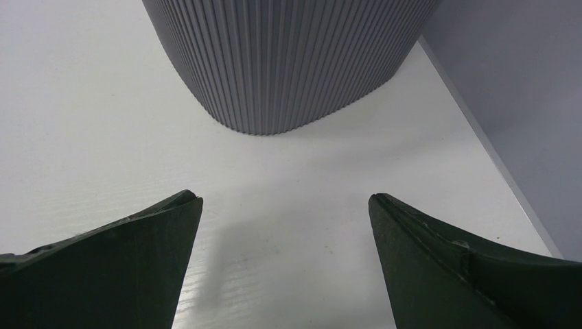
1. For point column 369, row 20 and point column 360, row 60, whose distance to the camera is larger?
Point column 360, row 60.
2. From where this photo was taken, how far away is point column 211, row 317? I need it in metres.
0.170 m.
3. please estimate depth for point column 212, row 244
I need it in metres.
0.190 m.
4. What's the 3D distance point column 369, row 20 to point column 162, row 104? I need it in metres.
0.168 m.
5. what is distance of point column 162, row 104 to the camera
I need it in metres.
0.239 m.
